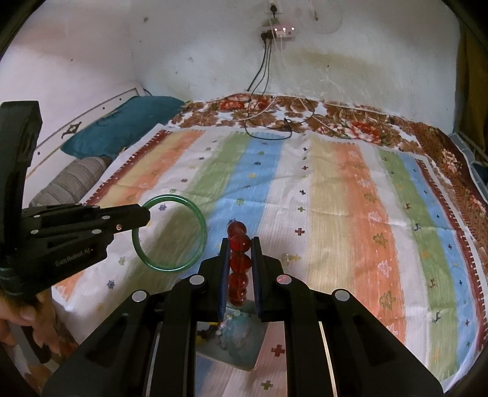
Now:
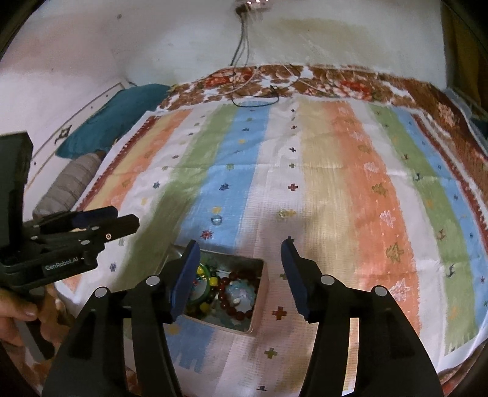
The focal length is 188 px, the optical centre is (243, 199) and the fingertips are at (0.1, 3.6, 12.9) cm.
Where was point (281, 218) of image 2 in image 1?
[286, 262]
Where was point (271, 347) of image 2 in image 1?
[268, 380]
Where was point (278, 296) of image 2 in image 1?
[277, 335]
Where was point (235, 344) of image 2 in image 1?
[233, 376]
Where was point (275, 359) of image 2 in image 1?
[271, 390]
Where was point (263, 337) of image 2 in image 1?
[260, 371]
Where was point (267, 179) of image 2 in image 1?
[276, 220]
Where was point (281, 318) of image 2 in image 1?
[279, 355]
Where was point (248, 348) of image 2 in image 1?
[246, 380]
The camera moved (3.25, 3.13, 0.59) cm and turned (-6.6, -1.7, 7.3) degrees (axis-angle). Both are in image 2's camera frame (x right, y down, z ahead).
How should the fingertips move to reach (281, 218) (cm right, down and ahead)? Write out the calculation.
Match in image 1: (286, 262)
Lens distortion: too large to triangulate
Depth by eye ≈ 31.8 cm
Right of the camera = (x − centre x) × depth / focal length = (281 − 243) × 31.8 / 188 = 6.4 cm
Down from the camera = (y − centre y) × depth / focal length = (218 − 199) × 31.8 / 188 = 3.2 cm
From the fingertips = (right, down, depth) − fingertips = (6.4, 3.2, 31.8) − (0.1, 3.6, 12.9) = (6.3, -0.4, 18.9) cm
If I closed now, would that point be between the fingertips? no
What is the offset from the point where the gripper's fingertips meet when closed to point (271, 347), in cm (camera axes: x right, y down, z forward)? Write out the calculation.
Match in image 1: (268, 380)
Lens distortion: too large to triangulate
Depth by eye ≈ 18.2 cm
Right of the camera ≈ 3.6 cm
Down from the camera ≈ 18.9 cm
From the fingertips = (right, down, depth) − fingertips = (3.6, 18.9, 18.2) − (0.1, 3.6, 12.9) = (3.5, 15.3, 5.3) cm
If I closed now, would that point be between the fingertips? no
